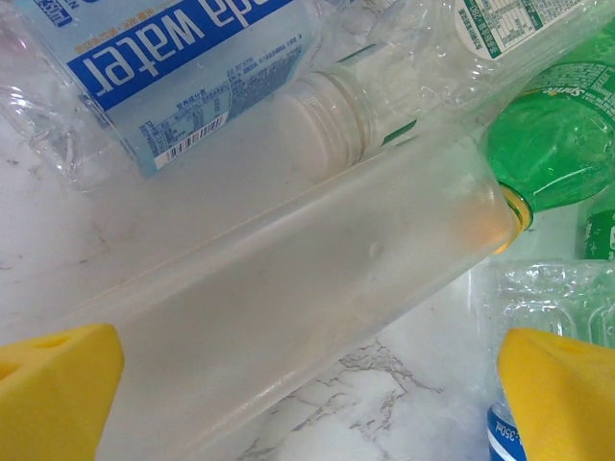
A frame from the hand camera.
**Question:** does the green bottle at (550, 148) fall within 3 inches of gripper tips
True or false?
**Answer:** False

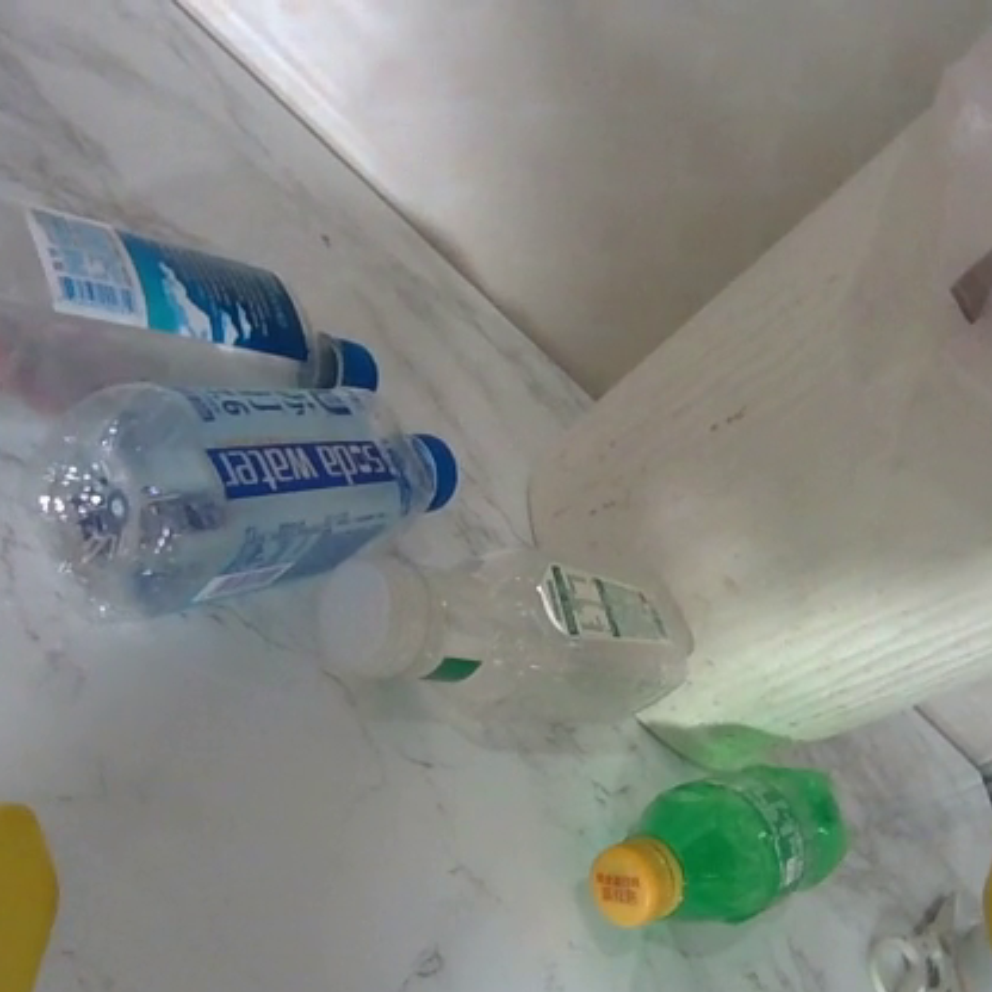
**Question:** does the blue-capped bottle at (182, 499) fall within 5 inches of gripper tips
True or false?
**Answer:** False

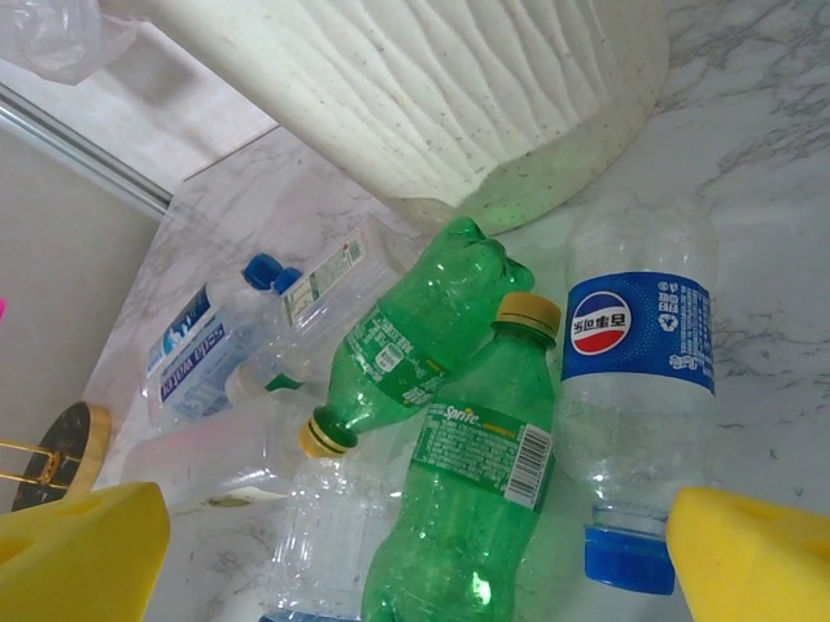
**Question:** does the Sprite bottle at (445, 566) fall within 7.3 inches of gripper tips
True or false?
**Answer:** True

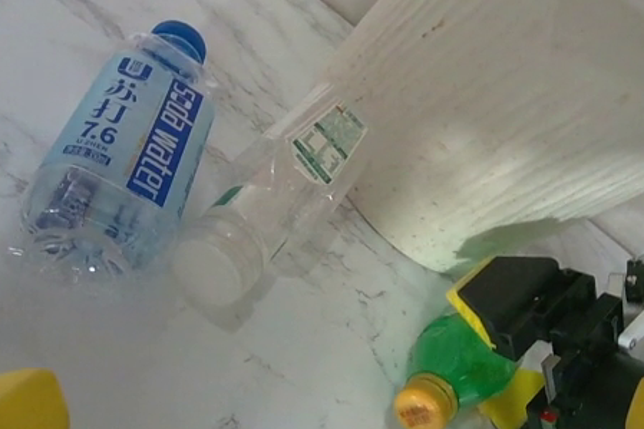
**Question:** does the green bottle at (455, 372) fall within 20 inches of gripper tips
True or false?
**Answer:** True

